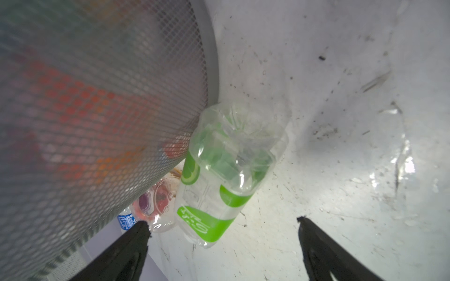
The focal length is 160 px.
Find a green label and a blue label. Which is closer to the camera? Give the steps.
Green label: pixel (235, 201), depth ≈ 9.5 cm
Blue label: pixel (127, 220), depth ≈ 29.4 cm
Comparison: 9.5 < 29.4
Answer: green label
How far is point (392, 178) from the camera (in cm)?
9.5
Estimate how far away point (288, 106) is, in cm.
11.3
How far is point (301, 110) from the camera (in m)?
0.11
